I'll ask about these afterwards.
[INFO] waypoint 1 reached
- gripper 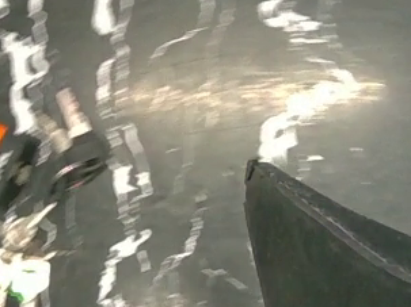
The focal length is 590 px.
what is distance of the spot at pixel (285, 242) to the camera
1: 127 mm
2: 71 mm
1: 127 mm
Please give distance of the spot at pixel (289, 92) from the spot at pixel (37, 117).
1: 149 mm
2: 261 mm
1: 149 mm
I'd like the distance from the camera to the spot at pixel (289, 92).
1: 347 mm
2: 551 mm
1: 347 mm
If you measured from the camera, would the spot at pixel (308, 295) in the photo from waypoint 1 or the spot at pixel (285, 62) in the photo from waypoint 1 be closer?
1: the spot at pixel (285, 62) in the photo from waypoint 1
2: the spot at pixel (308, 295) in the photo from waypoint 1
2: the spot at pixel (308, 295) in the photo from waypoint 1
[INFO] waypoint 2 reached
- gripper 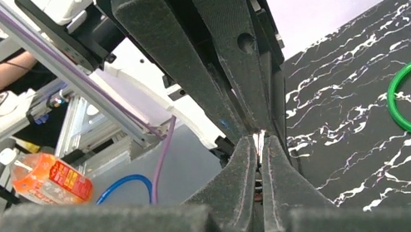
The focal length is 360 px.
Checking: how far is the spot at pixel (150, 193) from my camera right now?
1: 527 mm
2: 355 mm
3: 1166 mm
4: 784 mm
4: 784 mm
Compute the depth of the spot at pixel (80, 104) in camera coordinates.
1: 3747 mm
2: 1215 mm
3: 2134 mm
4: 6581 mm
2: 1215 mm
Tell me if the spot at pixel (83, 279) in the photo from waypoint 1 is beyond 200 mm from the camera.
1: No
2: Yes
2: Yes
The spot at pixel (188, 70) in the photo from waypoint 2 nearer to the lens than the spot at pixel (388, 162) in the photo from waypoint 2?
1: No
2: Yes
2: Yes
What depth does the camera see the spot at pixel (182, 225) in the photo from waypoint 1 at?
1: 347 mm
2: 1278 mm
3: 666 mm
1: 347 mm
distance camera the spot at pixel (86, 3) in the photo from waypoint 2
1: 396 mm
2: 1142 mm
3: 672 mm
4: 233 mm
1: 396 mm
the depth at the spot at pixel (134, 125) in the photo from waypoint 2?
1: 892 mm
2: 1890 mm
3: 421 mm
1: 892 mm
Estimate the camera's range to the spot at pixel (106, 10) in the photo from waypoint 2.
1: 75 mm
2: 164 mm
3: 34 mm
2: 164 mm
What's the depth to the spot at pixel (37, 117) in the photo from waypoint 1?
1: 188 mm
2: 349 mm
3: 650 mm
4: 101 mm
2: 349 mm
